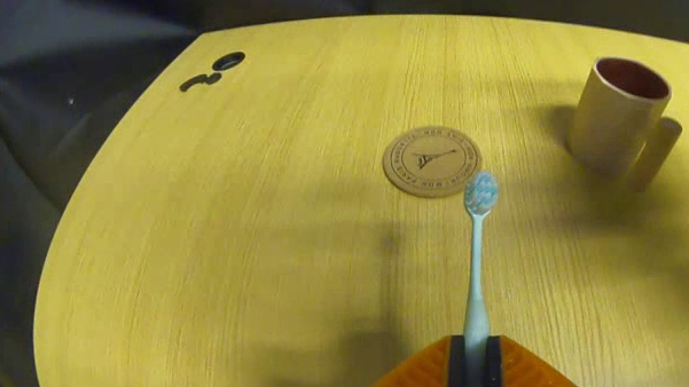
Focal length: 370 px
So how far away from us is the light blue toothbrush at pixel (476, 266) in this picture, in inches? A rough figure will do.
The depth is 6 inches.

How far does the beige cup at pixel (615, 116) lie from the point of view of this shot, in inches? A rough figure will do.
I'd estimate 9 inches.

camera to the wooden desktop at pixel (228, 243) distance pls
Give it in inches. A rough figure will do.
12 inches, roughly.

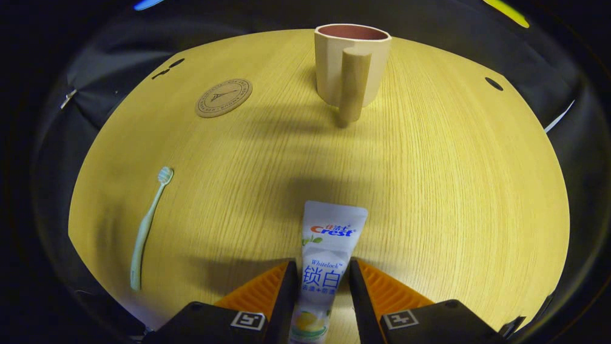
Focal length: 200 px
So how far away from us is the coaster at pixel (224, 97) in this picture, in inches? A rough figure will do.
The depth is 10 inches.

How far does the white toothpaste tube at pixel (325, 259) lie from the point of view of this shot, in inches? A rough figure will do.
I'd estimate 5 inches.

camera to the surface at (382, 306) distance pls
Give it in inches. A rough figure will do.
3 inches, roughly.

